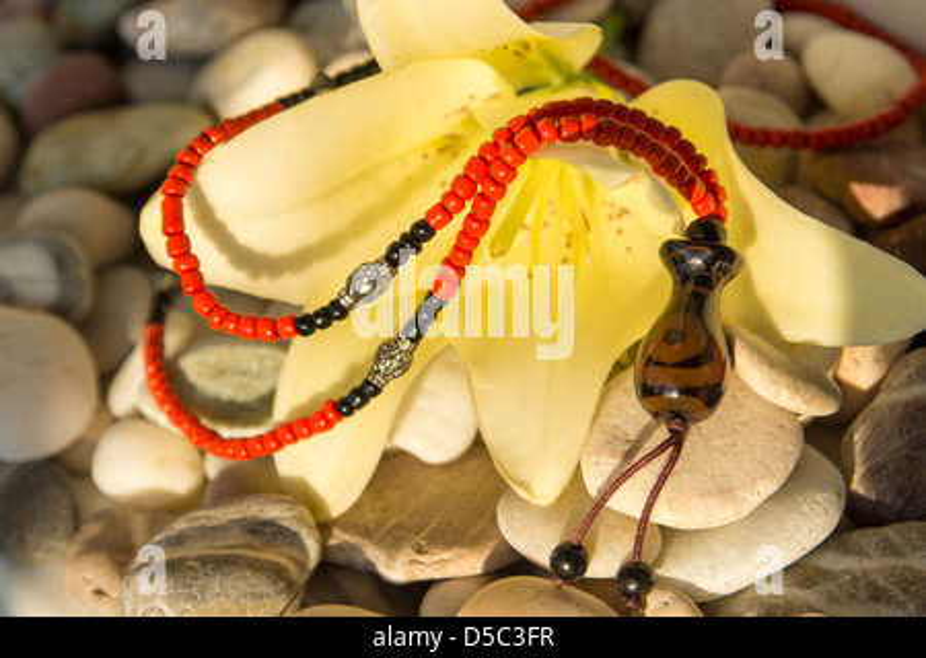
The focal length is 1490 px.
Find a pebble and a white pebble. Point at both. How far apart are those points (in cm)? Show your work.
Pebble: pixel (704, 463), depth ≈ 32.2 cm
White pebble: pixel (147, 465), depth ≈ 36.4 cm
Difference across the image ≈ 13.0 cm
Depth difference = 36.4 - 32.2 = 4.2 cm
Distance = sqrt(difference across the image^2 + depth difference^2) = sqrt(13.0^2 + 4.2^2) = 13.7 cm
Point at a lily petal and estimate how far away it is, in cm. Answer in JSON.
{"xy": [330, 179], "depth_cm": 33.7}
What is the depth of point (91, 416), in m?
0.377
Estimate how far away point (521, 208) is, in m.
0.347
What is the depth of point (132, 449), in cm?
36.6
